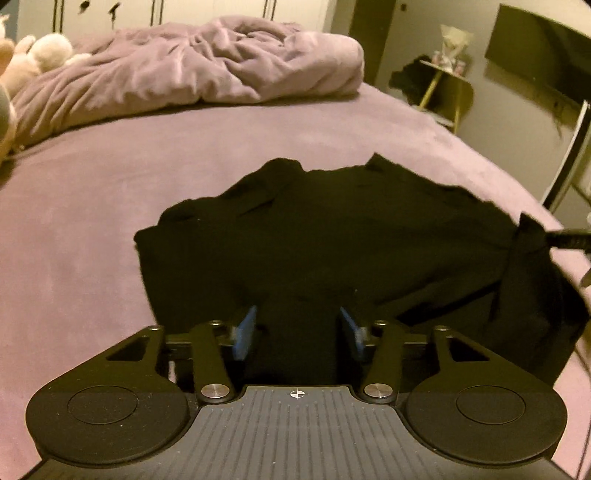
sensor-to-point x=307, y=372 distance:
13.5 cm
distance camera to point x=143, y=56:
42.9 cm
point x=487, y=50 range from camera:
131.1 cm
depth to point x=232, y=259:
19.9 cm
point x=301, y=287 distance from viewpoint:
17.7 cm
